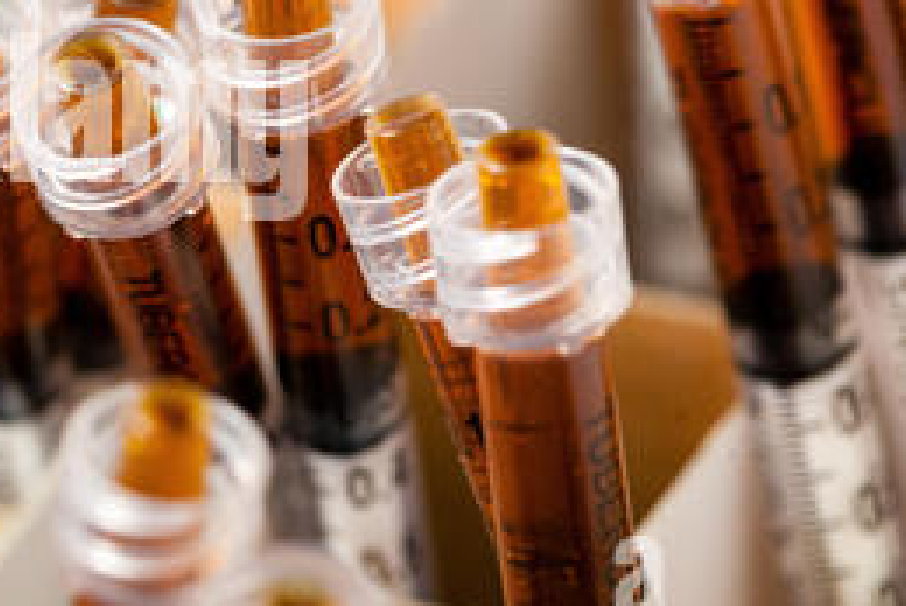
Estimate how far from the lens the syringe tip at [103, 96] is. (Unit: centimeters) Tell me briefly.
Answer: Depth: 17.8 centimeters.
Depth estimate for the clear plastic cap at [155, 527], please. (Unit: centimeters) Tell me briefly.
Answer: I'd estimate 16.4 centimeters.
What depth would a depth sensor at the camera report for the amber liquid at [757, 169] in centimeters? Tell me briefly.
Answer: It's roughly 20.1 centimeters from the lens.
